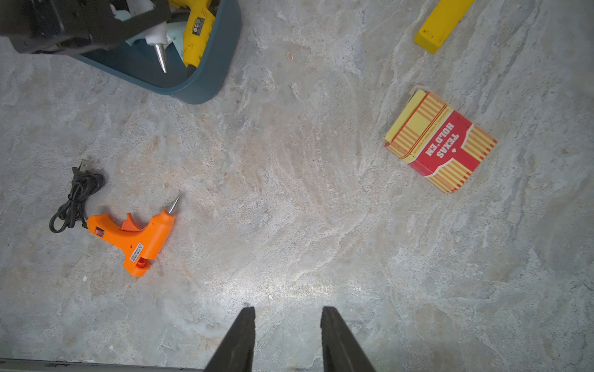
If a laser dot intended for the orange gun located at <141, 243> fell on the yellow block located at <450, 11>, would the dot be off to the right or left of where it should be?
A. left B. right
B
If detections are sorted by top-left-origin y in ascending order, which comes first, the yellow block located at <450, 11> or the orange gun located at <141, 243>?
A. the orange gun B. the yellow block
B
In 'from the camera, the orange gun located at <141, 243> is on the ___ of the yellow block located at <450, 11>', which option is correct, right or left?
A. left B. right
A
